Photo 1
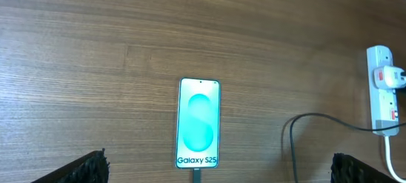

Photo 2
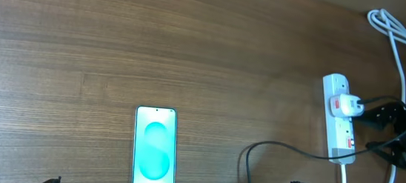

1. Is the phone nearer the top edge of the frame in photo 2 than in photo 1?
no
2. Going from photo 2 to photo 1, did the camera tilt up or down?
down
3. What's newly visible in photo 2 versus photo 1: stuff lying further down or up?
up
